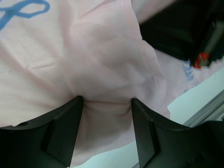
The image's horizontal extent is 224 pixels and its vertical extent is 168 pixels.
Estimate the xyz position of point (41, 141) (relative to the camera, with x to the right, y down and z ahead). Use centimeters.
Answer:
(-3.4, 2.7, 6.6)

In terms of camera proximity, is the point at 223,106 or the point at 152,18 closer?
the point at 152,18

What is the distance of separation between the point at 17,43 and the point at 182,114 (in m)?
0.288

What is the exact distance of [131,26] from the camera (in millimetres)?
141

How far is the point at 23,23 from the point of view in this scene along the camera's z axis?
124 mm

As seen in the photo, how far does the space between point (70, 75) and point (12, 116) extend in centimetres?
7.5

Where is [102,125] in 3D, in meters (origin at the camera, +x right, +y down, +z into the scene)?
(-0.012, 0.047, 0.162)

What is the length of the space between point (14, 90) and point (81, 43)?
0.275ft

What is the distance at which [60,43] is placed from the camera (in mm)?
139

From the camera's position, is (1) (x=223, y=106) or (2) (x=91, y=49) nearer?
(2) (x=91, y=49)

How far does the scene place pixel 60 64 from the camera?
5.64 inches

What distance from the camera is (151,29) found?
159mm

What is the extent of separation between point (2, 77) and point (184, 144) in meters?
0.161

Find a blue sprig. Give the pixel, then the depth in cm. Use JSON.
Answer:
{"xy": [187, 71], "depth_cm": 25.0}

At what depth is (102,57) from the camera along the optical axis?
144 millimetres

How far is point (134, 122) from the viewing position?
125 mm

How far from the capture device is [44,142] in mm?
69

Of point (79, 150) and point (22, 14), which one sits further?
point (79, 150)
